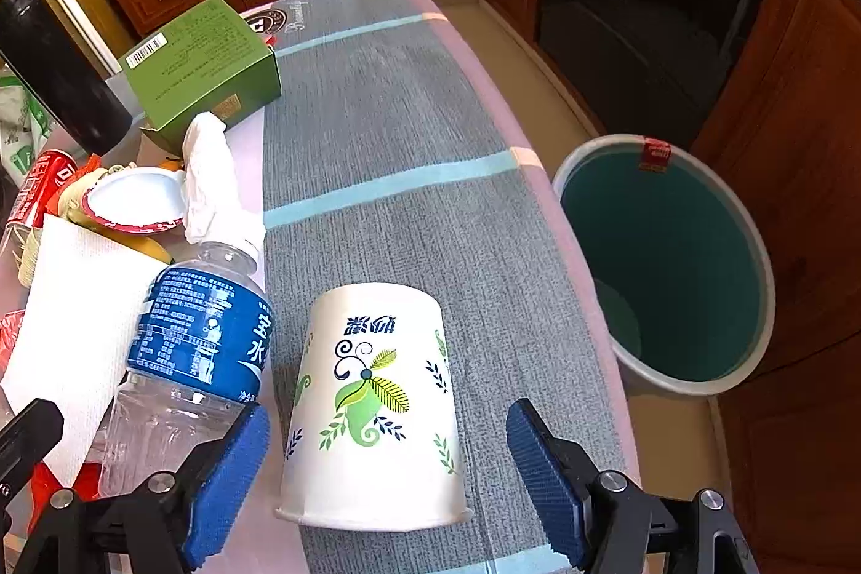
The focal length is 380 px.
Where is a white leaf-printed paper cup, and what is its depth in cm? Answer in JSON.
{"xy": [373, 458], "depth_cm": 10.1}
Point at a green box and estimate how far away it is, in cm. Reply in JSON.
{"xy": [202, 61], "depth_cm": 19.8}
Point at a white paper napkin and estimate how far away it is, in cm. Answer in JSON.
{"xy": [90, 283], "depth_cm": 17.2}
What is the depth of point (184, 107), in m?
0.200
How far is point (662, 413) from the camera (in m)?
0.555
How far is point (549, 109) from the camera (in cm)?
83.2
